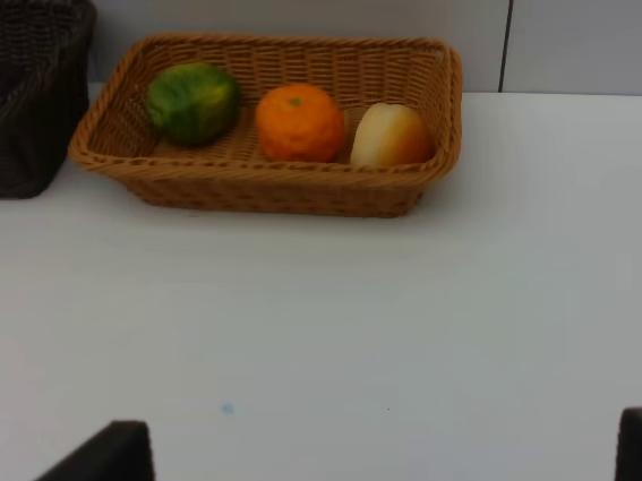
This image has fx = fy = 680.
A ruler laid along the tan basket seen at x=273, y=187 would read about 29.7 centimeters.
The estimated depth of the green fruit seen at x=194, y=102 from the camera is 56.4 centimeters.
